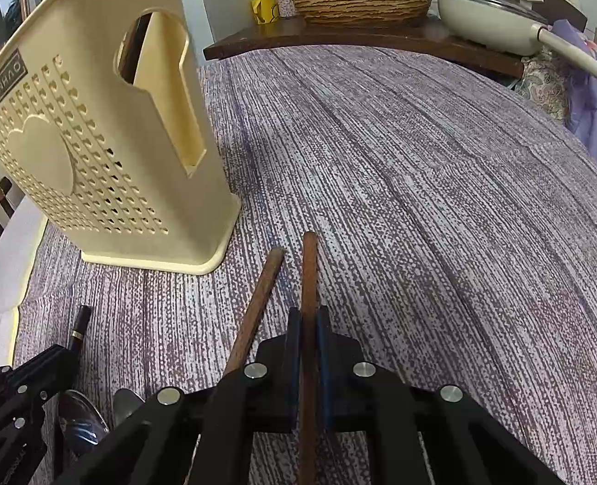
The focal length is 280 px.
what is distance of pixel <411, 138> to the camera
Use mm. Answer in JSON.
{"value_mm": 206}

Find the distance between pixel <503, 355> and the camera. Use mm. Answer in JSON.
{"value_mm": 101}

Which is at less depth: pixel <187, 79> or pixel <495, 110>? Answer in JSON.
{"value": "pixel <187, 79>"}

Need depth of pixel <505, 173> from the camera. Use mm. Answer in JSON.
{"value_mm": 171}

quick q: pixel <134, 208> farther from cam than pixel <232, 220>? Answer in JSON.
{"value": false}

